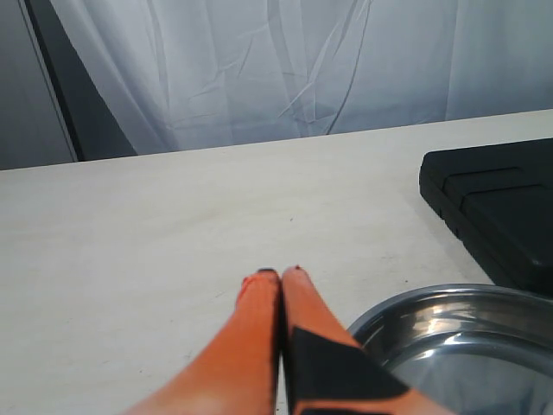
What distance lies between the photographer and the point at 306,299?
0.095m

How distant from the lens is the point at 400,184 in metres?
0.546

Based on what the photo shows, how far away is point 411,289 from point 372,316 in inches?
3.74

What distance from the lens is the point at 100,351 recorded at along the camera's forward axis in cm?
34.7

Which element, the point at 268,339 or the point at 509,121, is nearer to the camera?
the point at 268,339

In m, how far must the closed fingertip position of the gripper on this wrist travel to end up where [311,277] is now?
0.291

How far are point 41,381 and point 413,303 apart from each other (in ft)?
0.939

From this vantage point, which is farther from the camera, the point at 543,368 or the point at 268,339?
the point at 543,368

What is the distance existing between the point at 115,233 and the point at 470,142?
0.513 meters

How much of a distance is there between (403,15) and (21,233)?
0.623 m

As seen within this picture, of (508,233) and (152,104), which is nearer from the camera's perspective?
(508,233)

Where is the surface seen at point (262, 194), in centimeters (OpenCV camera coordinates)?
(-1.6, 0.7, 54.9)

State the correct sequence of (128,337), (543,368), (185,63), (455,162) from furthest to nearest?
(185,63)
(455,162)
(128,337)
(543,368)

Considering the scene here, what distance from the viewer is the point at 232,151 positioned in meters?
0.673

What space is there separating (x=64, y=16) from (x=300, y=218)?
0.492m

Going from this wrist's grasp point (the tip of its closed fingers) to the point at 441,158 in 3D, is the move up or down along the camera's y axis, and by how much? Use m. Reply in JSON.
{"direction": "up", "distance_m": 0.066}

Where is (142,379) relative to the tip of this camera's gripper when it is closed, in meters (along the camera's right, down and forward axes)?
(-0.101, 0.111, 0.202)

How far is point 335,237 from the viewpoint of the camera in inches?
18.00

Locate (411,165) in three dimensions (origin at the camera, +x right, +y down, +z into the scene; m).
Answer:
(0.189, -0.032, 0.589)

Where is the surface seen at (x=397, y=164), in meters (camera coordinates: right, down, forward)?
(0.171, -0.034, 0.595)

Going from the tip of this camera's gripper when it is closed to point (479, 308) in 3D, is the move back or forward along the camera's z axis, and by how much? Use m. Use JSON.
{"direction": "forward", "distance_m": 0.202}

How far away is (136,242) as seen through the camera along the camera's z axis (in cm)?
47.6

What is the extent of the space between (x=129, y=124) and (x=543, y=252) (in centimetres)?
65.4

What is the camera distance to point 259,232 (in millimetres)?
475

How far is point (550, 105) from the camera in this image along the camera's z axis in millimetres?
775

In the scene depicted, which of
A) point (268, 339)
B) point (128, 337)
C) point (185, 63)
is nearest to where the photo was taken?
point (268, 339)

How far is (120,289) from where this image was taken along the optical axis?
0.411 m
